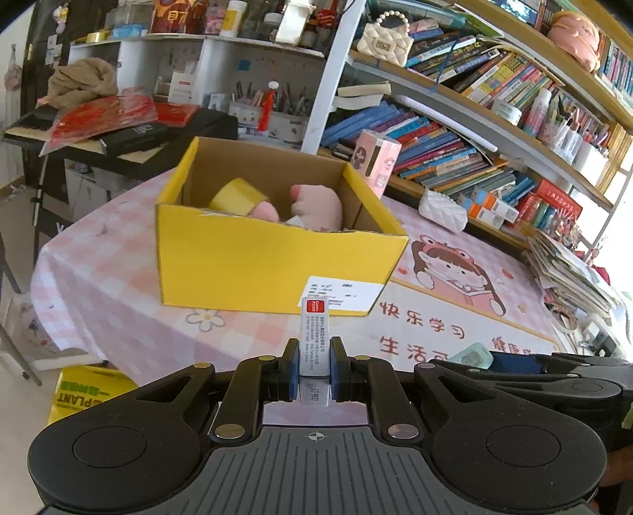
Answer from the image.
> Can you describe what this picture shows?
A black gripper holds a slim white box in front of a table with a pink checkered cloth and an open yellow box, with shelves full of books behind it.
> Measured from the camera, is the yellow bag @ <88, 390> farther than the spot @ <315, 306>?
yes
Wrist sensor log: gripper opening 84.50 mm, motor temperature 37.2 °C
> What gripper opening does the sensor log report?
84.50 mm
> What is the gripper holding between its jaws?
A slim white box with a red mark
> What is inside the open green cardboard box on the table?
The box is yellow; it holds pink and yellow objects.
